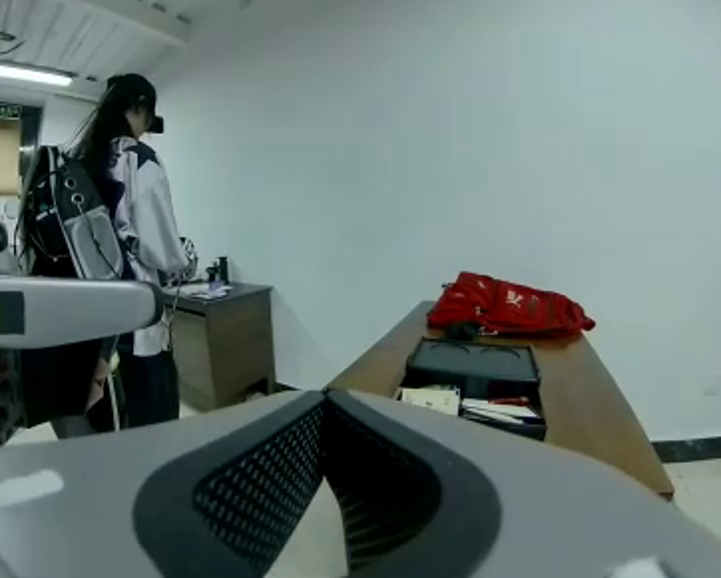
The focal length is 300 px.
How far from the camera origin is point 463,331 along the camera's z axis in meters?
0.853

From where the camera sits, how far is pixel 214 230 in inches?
75.32

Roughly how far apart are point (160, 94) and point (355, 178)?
222.3 centimetres

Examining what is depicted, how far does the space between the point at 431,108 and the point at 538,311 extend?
3.051ft

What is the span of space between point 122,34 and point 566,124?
3.371 meters

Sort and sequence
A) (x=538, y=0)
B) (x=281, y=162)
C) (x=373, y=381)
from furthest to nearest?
(x=281, y=162) > (x=538, y=0) > (x=373, y=381)

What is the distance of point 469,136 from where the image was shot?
3.705ft

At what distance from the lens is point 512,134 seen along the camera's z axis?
3.463 feet

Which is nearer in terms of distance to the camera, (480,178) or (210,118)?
(480,178)

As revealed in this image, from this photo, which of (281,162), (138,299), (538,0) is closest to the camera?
(138,299)

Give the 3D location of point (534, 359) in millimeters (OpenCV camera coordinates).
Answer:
(338, 142, 551)

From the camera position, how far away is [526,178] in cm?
107.2

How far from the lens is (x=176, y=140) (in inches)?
78.15

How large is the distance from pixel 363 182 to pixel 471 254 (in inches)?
23.38

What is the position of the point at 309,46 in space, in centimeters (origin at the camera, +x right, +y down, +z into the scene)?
(-25.9, -133.6, 134.0)

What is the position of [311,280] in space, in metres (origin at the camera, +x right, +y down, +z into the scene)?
(-0.263, -0.046, 1.614)

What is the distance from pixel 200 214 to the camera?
1.956m

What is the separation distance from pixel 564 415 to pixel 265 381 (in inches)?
66.24

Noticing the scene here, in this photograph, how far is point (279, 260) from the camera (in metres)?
1.689

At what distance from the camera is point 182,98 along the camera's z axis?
6.177 feet

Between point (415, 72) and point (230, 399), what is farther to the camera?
point (230, 399)

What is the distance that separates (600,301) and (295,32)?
6.703 ft

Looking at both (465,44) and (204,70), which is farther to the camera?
(204,70)
